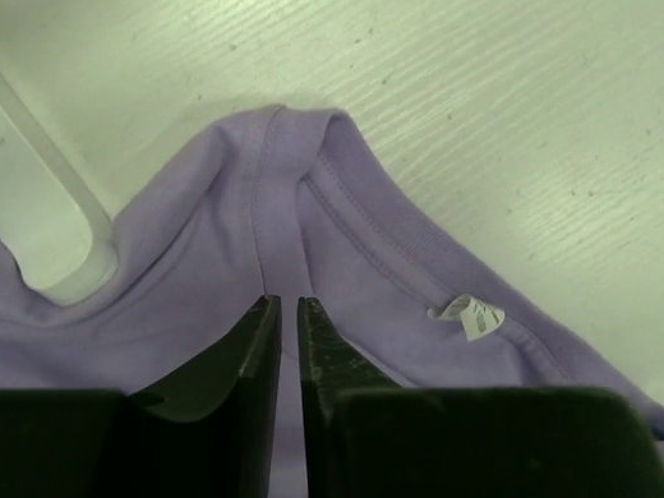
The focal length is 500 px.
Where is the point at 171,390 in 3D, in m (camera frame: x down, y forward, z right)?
(0.022, 0.078, -0.026)

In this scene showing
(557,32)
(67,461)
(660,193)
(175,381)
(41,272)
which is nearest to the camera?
(67,461)

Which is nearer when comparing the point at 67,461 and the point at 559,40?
the point at 67,461

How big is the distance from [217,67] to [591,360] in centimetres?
18.9

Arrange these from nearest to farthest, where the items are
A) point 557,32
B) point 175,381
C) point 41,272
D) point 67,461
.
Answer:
1. point 67,461
2. point 175,381
3. point 41,272
4. point 557,32

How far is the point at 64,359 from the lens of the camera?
185mm

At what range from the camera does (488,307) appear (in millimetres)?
200

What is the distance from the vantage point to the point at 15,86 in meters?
0.170

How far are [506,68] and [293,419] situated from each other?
16.2 centimetres

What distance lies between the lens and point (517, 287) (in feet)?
0.694

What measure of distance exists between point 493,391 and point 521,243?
0.607 ft

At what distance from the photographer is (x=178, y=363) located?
0.194 metres

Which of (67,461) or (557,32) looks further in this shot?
(557,32)

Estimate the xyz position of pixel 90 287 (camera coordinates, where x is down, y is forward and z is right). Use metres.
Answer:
(0.014, 0.169, -0.084)

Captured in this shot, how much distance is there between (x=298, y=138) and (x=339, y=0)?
2.01 inches

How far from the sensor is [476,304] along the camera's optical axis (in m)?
0.198

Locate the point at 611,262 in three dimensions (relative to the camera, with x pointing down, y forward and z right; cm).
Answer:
(0.6, 21.3, 11.6)

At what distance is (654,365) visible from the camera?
0.750 feet

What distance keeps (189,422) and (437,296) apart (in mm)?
159

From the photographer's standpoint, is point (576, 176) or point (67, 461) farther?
point (576, 176)

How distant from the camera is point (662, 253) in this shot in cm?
21.5

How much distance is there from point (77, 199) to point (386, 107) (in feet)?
0.378

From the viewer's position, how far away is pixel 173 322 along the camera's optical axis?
0.190 m
